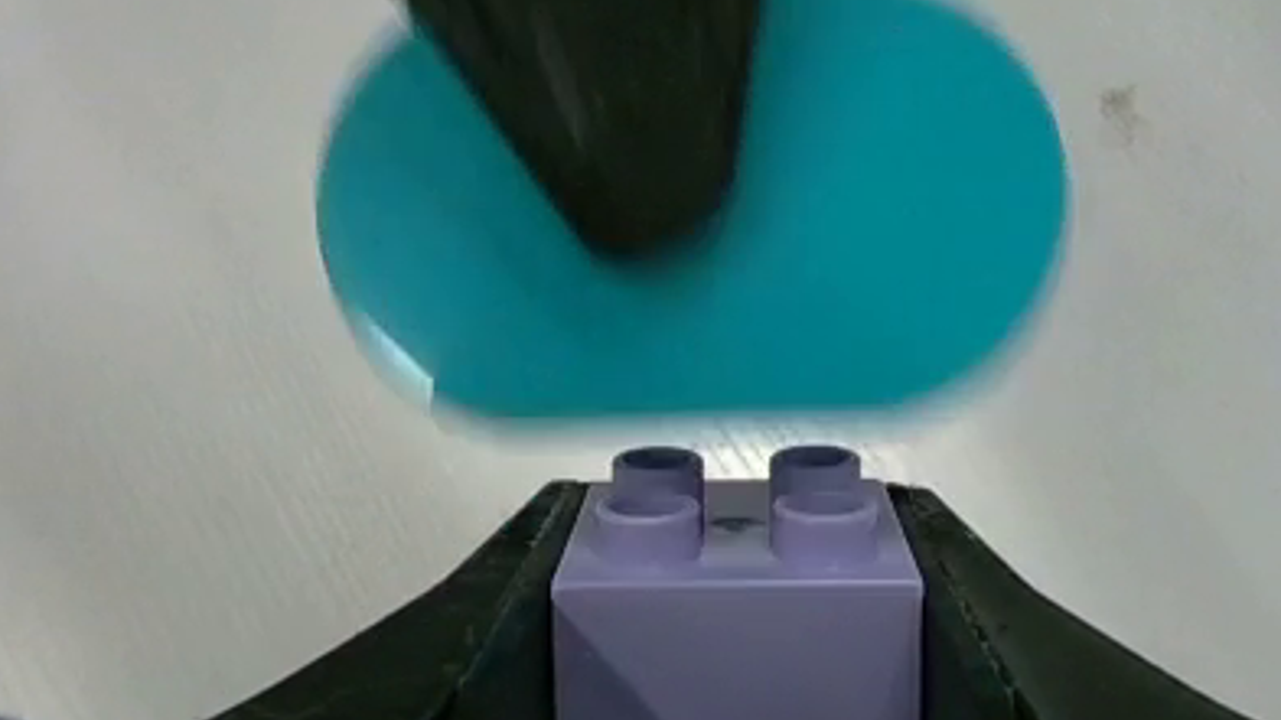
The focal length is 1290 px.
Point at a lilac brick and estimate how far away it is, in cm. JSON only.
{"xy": [735, 617], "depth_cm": 10.8}
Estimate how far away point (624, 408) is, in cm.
10.7
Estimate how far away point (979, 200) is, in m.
0.11
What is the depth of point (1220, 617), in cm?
34.1
